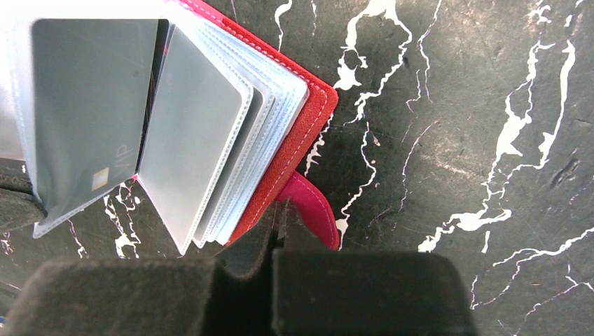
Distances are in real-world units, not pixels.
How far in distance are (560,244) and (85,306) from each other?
16.0 cm

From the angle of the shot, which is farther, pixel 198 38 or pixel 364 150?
pixel 364 150

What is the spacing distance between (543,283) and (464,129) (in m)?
0.080

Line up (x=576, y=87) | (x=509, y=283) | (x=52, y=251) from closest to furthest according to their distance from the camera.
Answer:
(x=576, y=87) < (x=509, y=283) < (x=52, y=251)

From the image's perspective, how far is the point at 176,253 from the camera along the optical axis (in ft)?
0.625

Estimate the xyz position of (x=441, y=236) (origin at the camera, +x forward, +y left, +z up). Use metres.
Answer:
(0.136, -0.065, -0.030)

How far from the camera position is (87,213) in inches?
7.92

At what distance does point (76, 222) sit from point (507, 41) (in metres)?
0.261

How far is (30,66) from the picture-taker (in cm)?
8.4

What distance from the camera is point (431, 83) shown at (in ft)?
0.374

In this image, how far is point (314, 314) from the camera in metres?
0.030

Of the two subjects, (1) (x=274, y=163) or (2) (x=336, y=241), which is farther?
(2) (x=336, y=241)

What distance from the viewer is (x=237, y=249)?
84mm

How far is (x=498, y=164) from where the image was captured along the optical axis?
0.118m

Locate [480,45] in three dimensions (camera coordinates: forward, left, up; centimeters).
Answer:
(10.5, -6.4, 4.4)

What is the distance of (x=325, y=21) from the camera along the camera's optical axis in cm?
11.6

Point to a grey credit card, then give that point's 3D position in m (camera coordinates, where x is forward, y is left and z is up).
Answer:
(91, 91), at (0.106, 0.072, 0.028)

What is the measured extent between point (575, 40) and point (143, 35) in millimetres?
150
